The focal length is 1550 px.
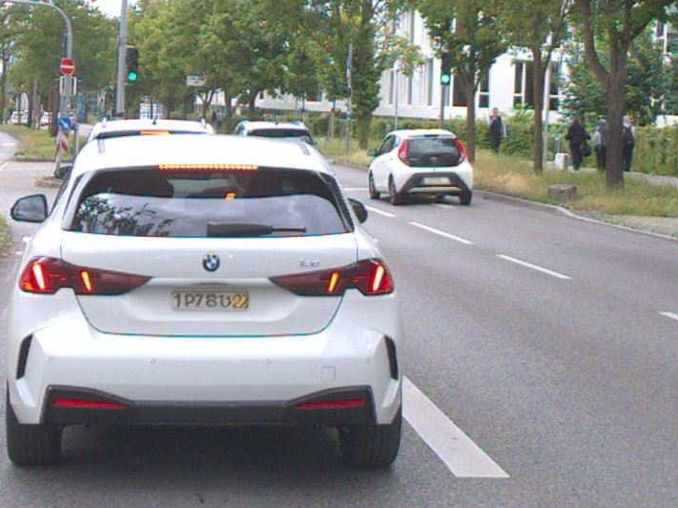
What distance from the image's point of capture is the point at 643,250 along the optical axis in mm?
20464

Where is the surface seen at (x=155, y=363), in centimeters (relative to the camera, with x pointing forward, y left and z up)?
(643, 76, -43)

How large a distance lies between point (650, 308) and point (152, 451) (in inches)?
313

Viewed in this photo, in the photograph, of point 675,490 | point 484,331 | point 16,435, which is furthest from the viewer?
point 484,331

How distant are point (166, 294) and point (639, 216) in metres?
21.8

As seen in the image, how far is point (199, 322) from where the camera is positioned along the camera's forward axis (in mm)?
6513

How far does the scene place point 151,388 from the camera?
21.0 ft

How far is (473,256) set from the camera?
1935cm

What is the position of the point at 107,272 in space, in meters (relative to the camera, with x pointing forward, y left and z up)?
(6.43, 0.96, -0.08)

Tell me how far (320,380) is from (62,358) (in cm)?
108

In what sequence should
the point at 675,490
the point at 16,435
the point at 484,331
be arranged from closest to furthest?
the point at 675,490, the point at 16,435, the point at 484,331

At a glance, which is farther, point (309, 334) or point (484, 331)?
point (484, 331)

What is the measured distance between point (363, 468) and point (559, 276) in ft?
34.3

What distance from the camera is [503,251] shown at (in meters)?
20.1

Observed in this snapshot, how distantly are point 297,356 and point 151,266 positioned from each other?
2.31 feet

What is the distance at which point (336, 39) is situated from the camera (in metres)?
64.7

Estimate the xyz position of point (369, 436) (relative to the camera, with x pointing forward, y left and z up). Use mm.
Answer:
(6939, -130, -764)

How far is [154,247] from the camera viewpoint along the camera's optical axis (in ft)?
21.2

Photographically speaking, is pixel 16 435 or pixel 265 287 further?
pixel 16 435

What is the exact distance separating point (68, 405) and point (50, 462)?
0.25 m

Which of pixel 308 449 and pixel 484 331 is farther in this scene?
pixel 484 331

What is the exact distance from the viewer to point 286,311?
6578 mm

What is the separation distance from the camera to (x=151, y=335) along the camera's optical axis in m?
6.50
